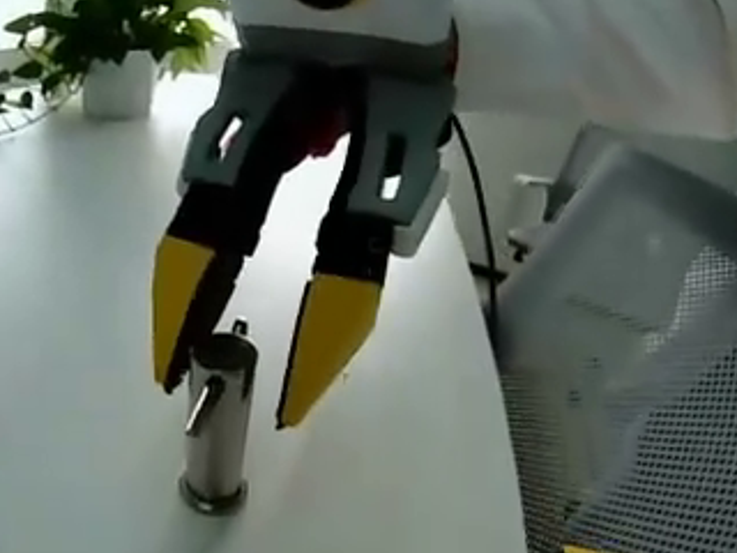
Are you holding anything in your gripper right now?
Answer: No, the jaws are open around a shiny metal cylinder but don't appear to be gripping it.
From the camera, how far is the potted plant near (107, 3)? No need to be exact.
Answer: 643 millimeters or so.
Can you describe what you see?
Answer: An open gripper with yellow-tipped fingers is over a shiny metal cylinder with a small side handle on a white table, with a potted plant behind it and grey mesh furniture to the right.
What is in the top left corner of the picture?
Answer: A green leafy plant in a white pot
